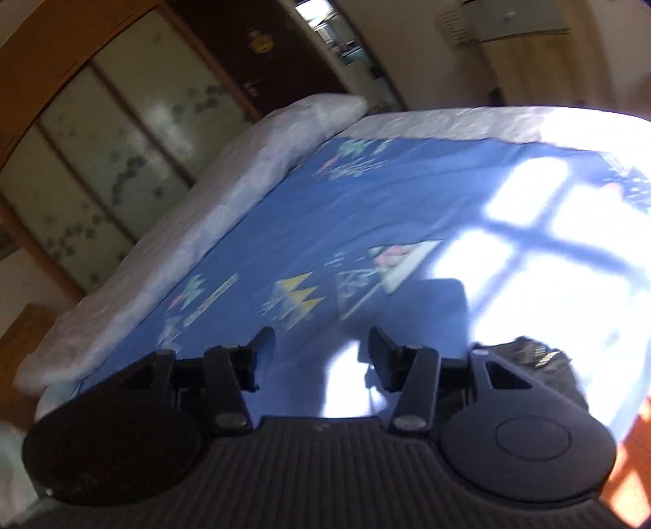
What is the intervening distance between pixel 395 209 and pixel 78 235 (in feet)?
7.118

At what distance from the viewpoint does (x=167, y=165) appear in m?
1.785

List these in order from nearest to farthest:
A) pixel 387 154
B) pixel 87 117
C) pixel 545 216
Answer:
pixel 545 216 < pixel 387 154 < pixel 87 117

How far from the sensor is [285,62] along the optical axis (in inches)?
76.88

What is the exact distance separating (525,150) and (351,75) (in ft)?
8.322

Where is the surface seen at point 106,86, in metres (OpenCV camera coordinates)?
(-1.430, -1.153, 1.386)

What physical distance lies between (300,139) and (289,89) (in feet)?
4.993

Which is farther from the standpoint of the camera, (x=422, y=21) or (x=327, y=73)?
(x=327, y=73)

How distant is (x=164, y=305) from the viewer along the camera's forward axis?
0.778 m

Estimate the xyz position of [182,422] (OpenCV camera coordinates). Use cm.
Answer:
(-2.9, 3.4, 5.1)

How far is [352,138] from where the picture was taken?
0.816 meters

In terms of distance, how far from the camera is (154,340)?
2.174 ft

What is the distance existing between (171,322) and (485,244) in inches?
26.68

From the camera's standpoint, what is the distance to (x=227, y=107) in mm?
1802

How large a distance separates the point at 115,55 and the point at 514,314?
2.370m

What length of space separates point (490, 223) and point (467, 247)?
0.047 metres

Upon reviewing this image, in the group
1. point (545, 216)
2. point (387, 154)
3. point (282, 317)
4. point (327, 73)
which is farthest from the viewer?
point (327, 73)

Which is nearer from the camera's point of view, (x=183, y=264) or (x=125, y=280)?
(x=183, y=264)

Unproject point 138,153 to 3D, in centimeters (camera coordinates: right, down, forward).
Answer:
(-121.6, -70.4, 166.6)

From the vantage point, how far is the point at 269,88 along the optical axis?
194.2cm

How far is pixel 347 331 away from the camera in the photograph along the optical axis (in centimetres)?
34.0

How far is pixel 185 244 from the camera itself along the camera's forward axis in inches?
32.37

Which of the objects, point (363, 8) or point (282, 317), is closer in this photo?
point (282, 317)
